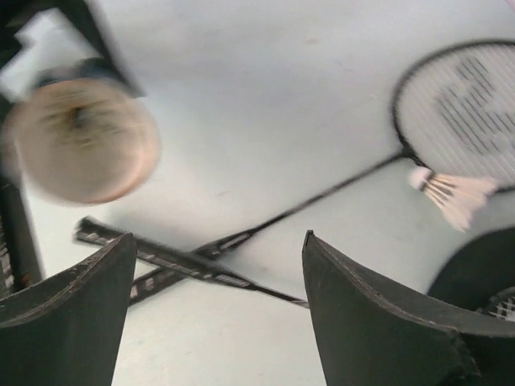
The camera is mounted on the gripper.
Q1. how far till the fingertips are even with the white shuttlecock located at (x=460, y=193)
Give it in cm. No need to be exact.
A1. 16 cm

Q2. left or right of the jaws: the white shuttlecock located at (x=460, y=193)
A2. Right

